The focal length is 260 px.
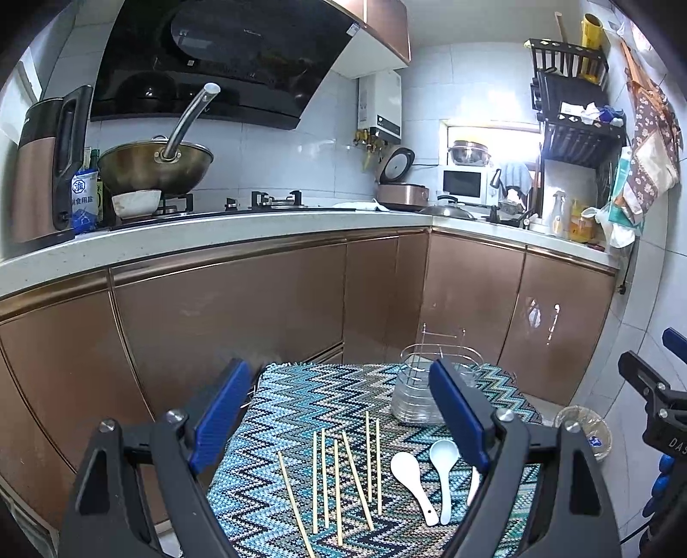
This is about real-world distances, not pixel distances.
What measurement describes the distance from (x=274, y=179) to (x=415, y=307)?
2.895 feet

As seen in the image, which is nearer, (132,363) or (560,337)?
(132,363)

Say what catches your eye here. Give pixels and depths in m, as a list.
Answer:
- zigzag-patterned mat (300, 399): 0.487 m
- white counter (215, 240): 0.411 m
- white spoon (410, 474): 0.313 m
- pale blue spoon (445, 463): 0.324 m
- wok (157, 165): 0.408 m

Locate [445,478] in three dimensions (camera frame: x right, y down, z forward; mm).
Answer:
(158, 285, 298)

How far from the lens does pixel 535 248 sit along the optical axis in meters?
0.840

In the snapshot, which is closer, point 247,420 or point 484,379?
point 247,420

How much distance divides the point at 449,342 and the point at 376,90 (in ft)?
4.884

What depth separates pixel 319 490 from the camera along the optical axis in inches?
11.58

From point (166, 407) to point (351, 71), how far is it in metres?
1.721

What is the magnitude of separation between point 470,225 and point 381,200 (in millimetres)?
698

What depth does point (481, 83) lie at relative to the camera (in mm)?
1153

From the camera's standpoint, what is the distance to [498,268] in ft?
3.170

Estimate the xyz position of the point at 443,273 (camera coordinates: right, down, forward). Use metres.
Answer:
(0.471, -0.073, 1.141)

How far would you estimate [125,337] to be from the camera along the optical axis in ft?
1.042

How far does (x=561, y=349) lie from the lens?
2.688ft

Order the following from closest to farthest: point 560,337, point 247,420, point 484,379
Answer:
point 247,420, point 484,379, point 560,337

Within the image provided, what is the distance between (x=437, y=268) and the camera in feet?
3.803

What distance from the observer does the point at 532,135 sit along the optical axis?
3.691 feet
